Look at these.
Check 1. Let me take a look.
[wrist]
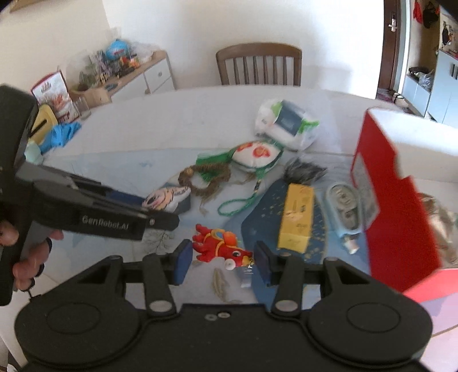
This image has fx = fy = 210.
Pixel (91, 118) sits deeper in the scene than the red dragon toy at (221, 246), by 19.0 in.
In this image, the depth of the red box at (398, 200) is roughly 5.7 in.
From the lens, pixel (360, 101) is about 16.9 in away.
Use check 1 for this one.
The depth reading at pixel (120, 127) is 19.5 in.
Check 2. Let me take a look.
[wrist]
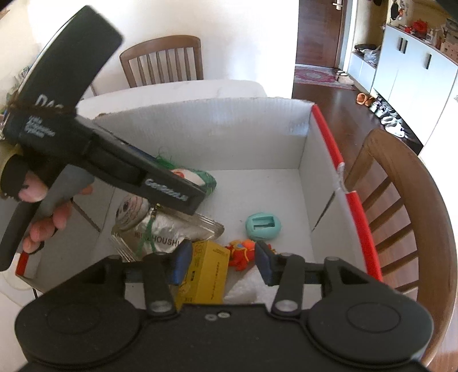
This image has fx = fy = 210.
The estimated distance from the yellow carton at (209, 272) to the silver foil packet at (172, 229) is 2.2 in.
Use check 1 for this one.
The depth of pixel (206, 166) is 12.5 in.
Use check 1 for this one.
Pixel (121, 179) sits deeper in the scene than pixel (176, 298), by 5.7 in.
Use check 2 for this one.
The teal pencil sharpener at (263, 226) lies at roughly 8.8 in from the camera.
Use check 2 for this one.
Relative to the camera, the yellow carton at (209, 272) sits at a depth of 7.0 in.
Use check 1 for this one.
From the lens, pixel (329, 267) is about 3.1 in away.
